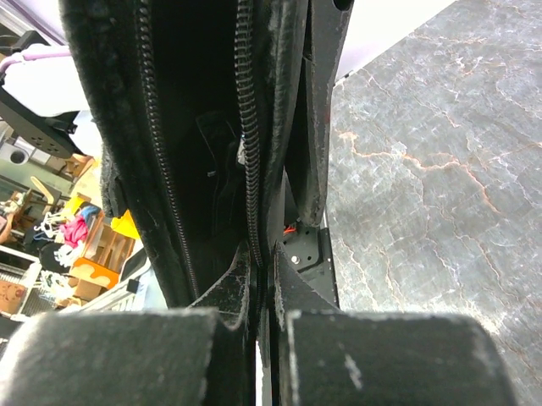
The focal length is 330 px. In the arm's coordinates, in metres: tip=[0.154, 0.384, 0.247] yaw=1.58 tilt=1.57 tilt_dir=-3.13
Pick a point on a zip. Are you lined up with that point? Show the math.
Zip: pixel (147, 69)
Going straight down, the gripper lands at: (441, 359)
Error right in the picture ≈ 0.038 m, ignoring height (the point only appears left of the landing spot because of the viewpoint)
Error up in the picture ≈ -0.008 m, ignoring height (the point only appears above the landing spot because of the viewpoint)
Picture right, in the arm's axes = (cos(yaw), sin(yaw)) = (cos(1.58), sin(1.58)) = (-0.009, 1.000)
Picture up, in the arm's axes = (-sin(yaw), cos(yaw)) = (-1.000, -0.009)
Move = error right × picture right + error up × picture up = 0.038 × (-0.009, 1.000) + (-0.008) × (-1.000, -0.009) = (0.008, 0.038) m
New position = tip + move = (0.154, 0.384) + (0.008, 0.038) = (0.162, 0.422) m
Distance to move = √(0.008² + 0.038²) = 0.039 m
Lined up (within 0.02 m)? 0.039 ≥ 0.02, so no
